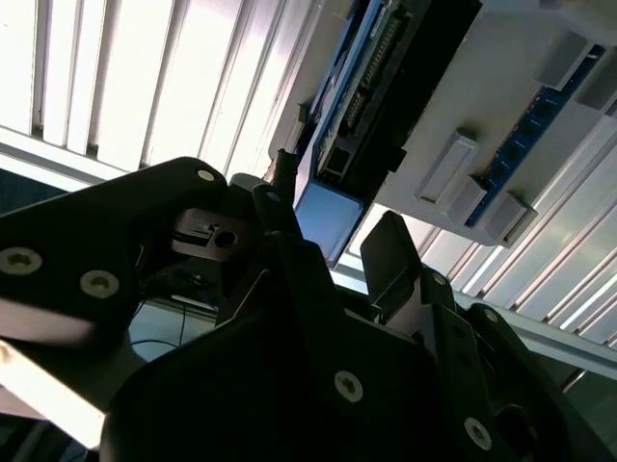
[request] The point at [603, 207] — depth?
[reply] About 0.31 m
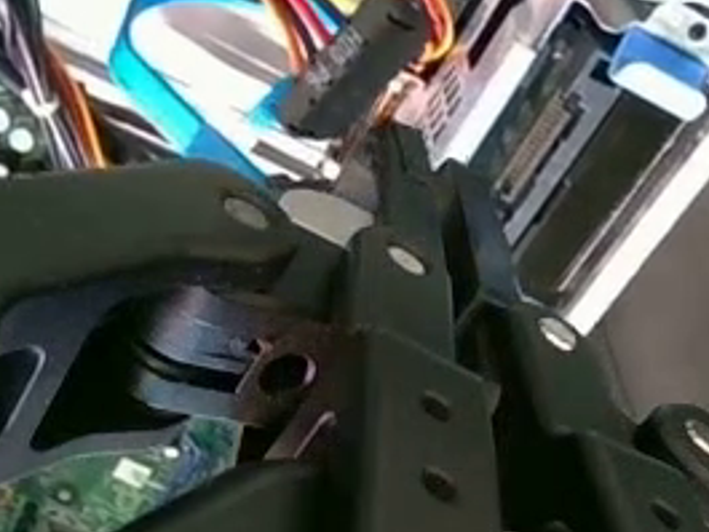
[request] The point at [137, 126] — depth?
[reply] About 0.30 m
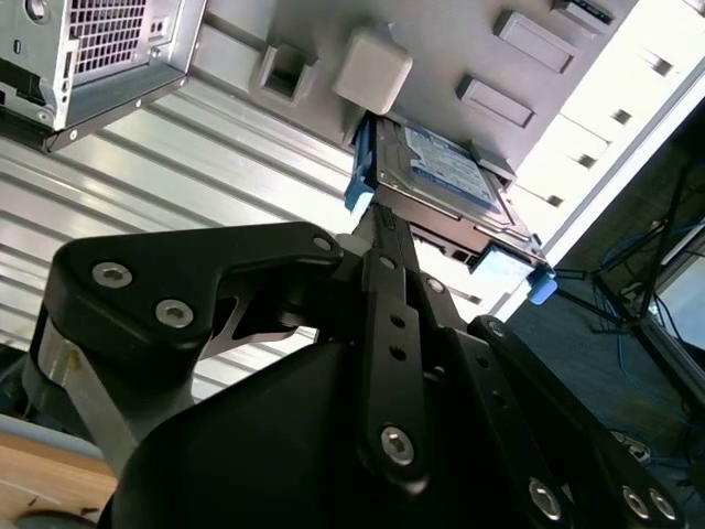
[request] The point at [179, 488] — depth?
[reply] About 0.05 m
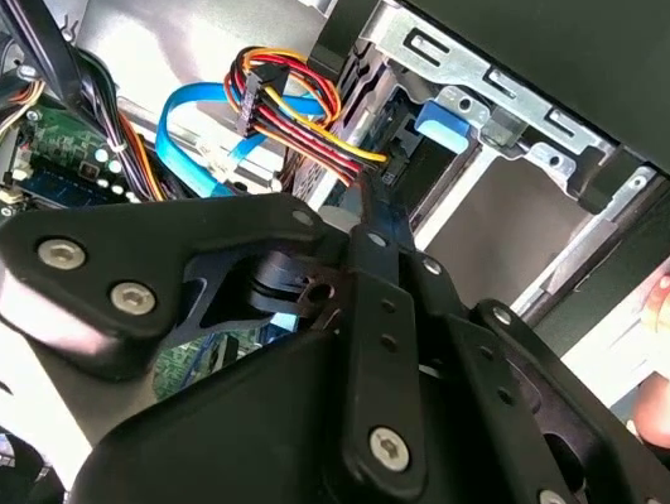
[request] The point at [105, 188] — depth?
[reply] About 0.31 m
